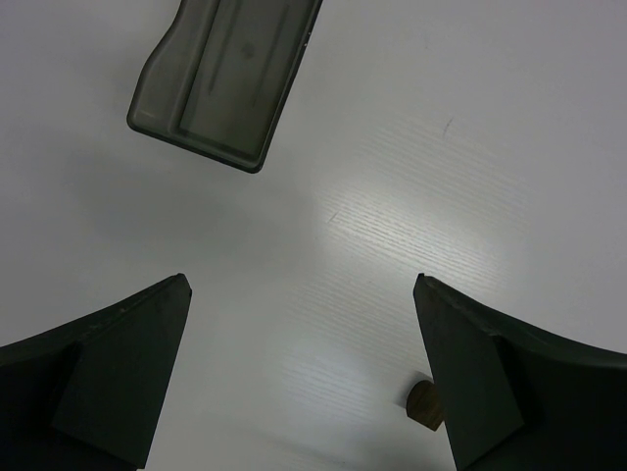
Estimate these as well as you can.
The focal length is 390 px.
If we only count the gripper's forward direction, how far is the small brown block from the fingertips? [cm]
0.9 cm
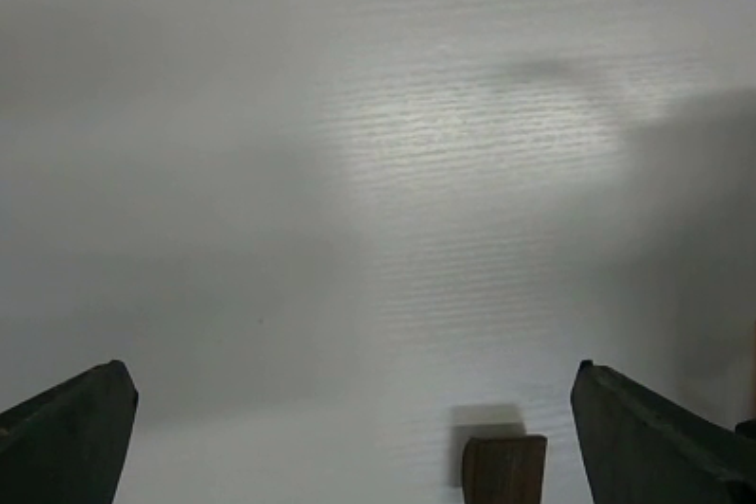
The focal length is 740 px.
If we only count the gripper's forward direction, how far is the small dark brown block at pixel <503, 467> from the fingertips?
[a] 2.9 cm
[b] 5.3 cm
b
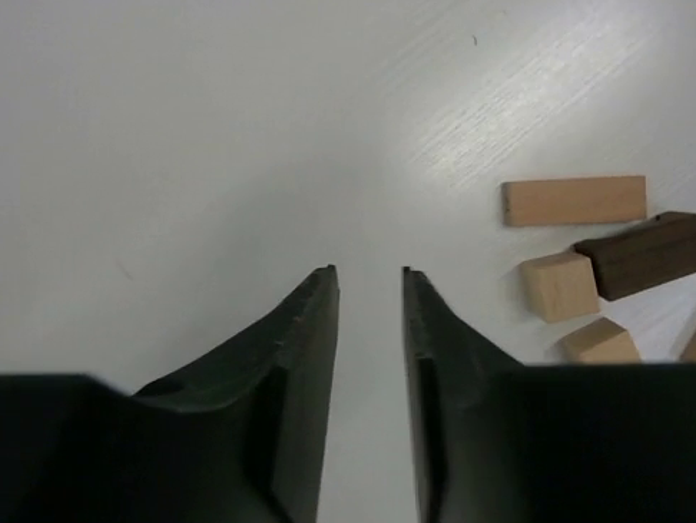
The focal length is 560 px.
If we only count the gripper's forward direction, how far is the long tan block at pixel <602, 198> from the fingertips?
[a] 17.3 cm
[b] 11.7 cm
b
